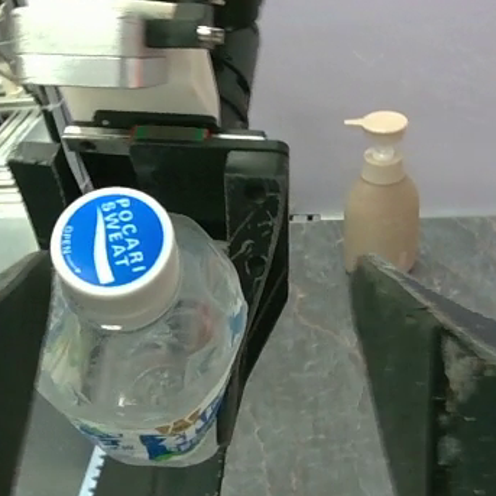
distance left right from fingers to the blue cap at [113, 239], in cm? 2.1 centimeters left.
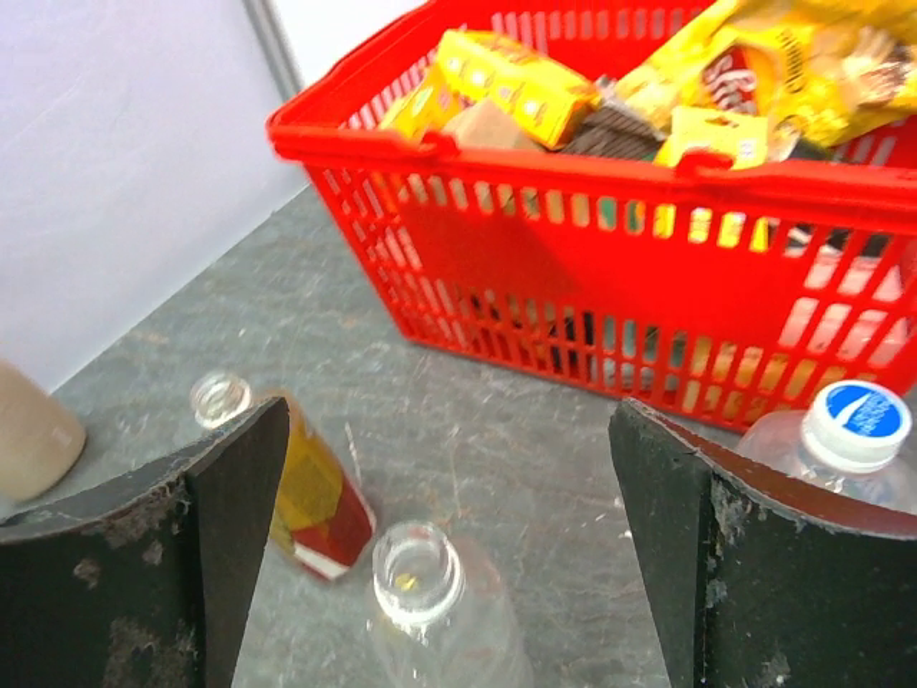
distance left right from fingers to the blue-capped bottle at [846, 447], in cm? 14.4 centimeters right.
